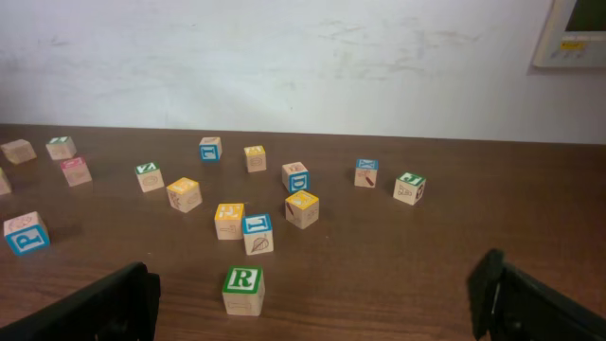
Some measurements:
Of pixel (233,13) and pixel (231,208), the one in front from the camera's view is pixel (231,208).
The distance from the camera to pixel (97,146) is 587 mm.
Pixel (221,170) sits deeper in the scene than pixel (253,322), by 235 mm.
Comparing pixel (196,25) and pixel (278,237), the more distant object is pixel (196,25).
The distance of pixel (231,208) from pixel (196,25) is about 374 mm.
